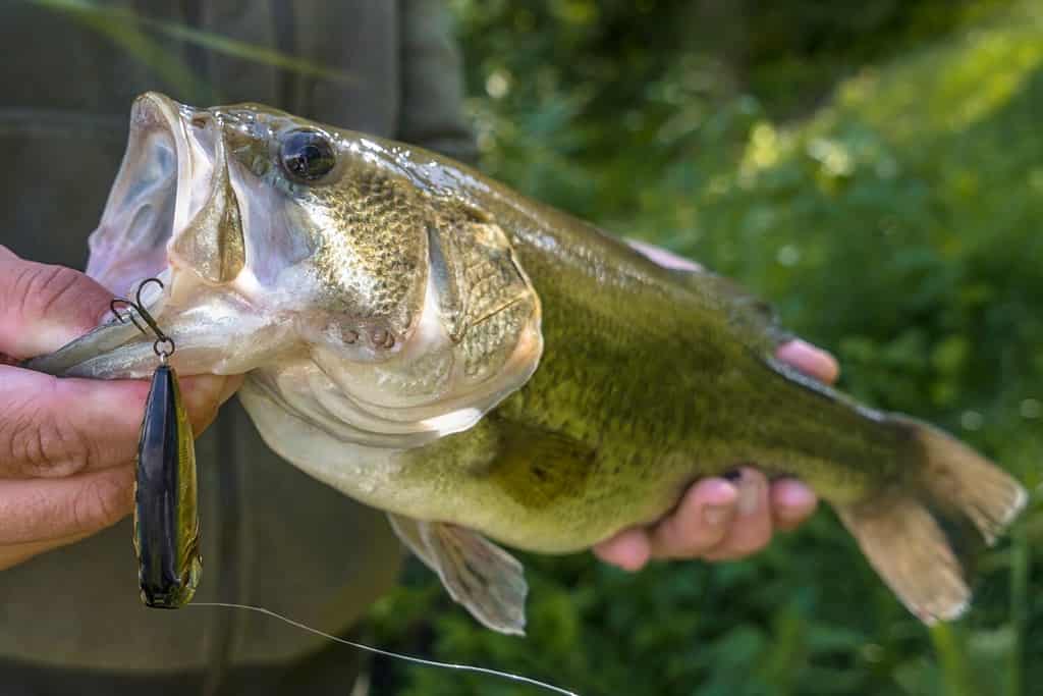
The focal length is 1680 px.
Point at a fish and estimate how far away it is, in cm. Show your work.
Pixel: (495, 356)
Edge pixels: (101, 217), (992, 538)
Span in the image = sqrt((992 - 101)^2 + (538 - 217)^2) = 947 px
Real span: about 33.6 cm
Depth = focal length * real span / span in the image = 1680 * 33.6 / 947 = 59.6 cm
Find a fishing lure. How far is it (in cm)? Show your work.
Pixel: (163, 481)
Edge pixels: (150, 277), (172, 606)
Span in the image = sqrt((172 - 150)^2 + (606 - 277)^2) = 330 px
Real span: about 9.0 cm
Depth = focal length * real span / span in the image = 1680 * 9.0 / 330 = 45.8 cm
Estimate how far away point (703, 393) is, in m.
0.71
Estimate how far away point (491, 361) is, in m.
0.58
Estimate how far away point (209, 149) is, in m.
0.52
